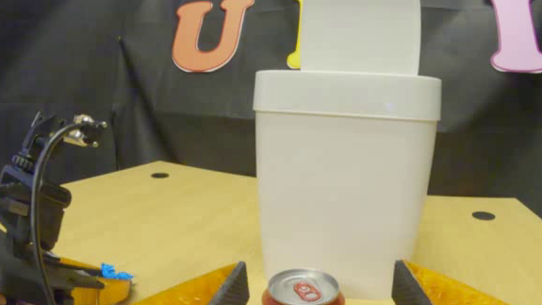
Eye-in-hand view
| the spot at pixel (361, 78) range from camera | 25.7 cm |
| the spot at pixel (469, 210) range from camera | 55.3 cm |
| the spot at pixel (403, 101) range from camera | 24.9 cm |
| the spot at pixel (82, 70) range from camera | 89.4 cm |
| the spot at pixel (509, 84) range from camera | 54.2 cm |
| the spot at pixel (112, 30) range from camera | 92.6 cm |
